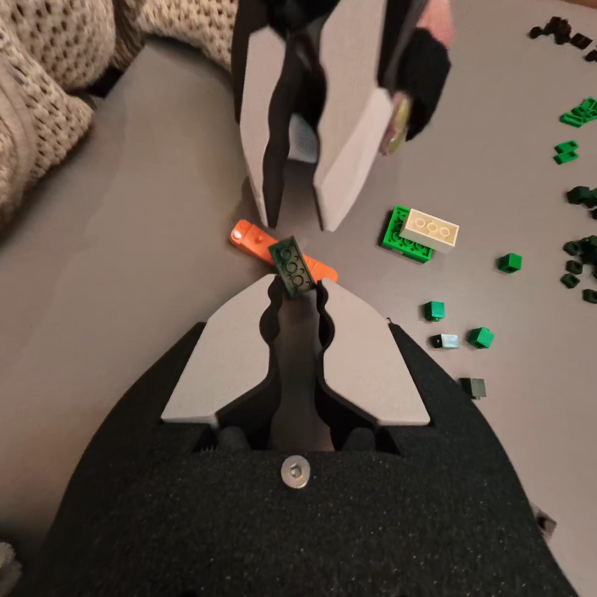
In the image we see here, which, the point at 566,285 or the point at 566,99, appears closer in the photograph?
the point at 566,285

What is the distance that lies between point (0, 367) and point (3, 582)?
97mm

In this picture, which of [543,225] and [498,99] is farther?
[498,99]

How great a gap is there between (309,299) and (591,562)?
7.61 inches

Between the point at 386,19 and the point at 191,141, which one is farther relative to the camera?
the point at 191,141

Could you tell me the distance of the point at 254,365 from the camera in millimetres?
77

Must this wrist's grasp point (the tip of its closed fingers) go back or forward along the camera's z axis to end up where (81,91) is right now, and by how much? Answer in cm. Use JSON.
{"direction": "forward", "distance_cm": 4.6}

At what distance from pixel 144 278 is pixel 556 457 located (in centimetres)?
25.9

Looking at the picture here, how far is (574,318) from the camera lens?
0.532 feet

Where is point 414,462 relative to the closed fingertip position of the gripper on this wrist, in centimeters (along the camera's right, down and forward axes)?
(2.5, 4.5, -8.9)

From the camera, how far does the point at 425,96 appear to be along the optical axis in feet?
0.358

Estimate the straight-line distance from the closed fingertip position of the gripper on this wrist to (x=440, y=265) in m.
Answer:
0.100

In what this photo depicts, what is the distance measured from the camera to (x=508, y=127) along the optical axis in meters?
0.208

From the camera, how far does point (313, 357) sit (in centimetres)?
14.8

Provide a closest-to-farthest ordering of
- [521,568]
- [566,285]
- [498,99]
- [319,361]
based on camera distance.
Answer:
[521,568], [319,361], [566,285], [498,99]

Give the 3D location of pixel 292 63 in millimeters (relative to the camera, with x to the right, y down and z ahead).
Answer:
(-3, -111, 119)

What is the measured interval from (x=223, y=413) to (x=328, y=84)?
5.02 inches

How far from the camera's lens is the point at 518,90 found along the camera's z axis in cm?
22.1

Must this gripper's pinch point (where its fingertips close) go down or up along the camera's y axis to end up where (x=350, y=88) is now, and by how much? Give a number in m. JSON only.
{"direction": "up", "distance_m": 0.072}

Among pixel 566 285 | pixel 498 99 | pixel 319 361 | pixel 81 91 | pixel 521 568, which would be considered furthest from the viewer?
pixel 498 99

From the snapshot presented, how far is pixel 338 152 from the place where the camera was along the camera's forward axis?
0.337 feet

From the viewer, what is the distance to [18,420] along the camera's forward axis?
5.16 inches

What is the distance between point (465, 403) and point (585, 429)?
149 millimetres

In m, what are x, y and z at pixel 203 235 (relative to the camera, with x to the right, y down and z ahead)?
(-0.063, -0.042, 0.167)

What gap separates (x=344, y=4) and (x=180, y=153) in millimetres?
137

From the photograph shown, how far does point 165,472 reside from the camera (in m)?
0.049

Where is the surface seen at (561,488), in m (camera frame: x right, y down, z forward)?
(0.140, 0.102, 0.134)
